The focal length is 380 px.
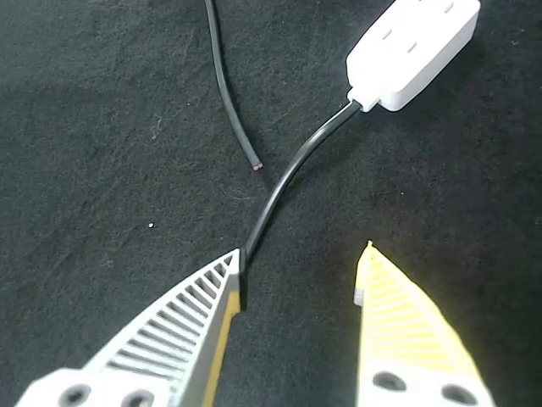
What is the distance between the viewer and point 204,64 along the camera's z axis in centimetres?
19.8

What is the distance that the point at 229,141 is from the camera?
0.18m

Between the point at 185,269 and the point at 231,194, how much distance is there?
3.8 cm

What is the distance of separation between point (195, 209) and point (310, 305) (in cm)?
6.7

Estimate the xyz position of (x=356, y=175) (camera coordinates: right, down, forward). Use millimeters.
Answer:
(39, -9, 159)

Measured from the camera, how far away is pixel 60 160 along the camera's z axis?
0.21m

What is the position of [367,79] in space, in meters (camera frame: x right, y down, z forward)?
(0.042, -0.047, 0.153)

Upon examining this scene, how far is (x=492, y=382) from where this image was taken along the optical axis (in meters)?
0.13

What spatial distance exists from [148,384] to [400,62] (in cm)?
13.6

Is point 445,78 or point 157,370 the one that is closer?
point 157,370

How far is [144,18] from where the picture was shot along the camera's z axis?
0.722 feet

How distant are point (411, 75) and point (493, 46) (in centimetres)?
4.5

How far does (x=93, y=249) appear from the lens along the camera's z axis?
18.5 cm

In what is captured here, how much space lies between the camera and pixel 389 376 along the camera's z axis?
7.6cm

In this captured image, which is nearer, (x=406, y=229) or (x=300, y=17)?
(x=406, y=229)

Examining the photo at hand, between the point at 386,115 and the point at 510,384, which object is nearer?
the point at 510,384

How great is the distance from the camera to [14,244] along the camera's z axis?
7.85 inches

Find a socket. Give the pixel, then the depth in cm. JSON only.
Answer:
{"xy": [415, 51], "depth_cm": 14.6}
